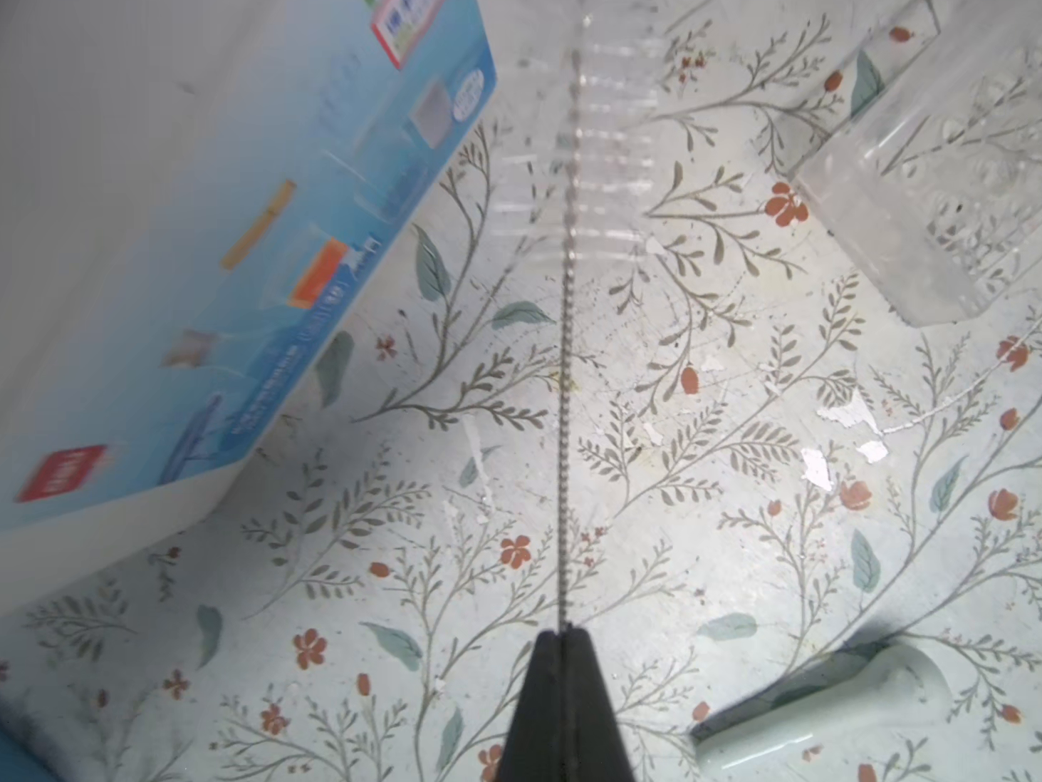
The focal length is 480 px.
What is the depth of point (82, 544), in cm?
15.1
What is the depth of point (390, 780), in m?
0.217
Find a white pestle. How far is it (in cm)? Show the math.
Location: (898, 693)
Endpoints: (737, 724), (943, 676)
Span in pixels = sqrt((943 - 737)^2 + (724 - 676)^2) = 212 px
Physical span ≈ 7.8 cm
Depth = focal length * physical span / span in pixels = 480 * 7.8 / 212 = 17.7 cm
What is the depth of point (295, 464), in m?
0.220
